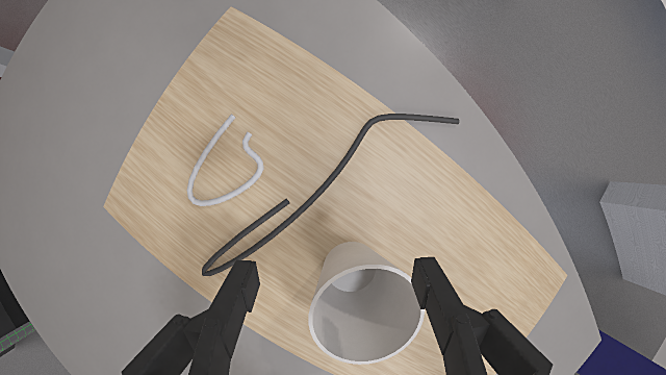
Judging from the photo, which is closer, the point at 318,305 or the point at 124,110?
the point at 318,305

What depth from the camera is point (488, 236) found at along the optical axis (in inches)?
12.21

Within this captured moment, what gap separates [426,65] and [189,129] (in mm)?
281

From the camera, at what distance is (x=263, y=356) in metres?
0.306

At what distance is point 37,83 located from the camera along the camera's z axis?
26.2 centimetres

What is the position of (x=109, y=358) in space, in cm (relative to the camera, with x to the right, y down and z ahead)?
(-36.6, 28.0, 29.5)

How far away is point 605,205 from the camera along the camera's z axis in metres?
1.046

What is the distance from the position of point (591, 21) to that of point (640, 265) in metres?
1.558

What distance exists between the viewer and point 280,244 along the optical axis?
0.297m

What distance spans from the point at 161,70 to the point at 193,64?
45 mm

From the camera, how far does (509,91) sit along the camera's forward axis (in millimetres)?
1013

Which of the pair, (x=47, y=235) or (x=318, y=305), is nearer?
(x=318, y=305)

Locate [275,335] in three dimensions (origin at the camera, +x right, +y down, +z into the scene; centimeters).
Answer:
(-7.0, 18.0, 30.4)

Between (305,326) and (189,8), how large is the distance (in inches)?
16.54

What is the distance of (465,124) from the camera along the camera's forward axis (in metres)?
0.301

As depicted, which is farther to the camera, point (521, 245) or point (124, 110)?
point (521, 245)

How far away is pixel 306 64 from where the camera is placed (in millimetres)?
287
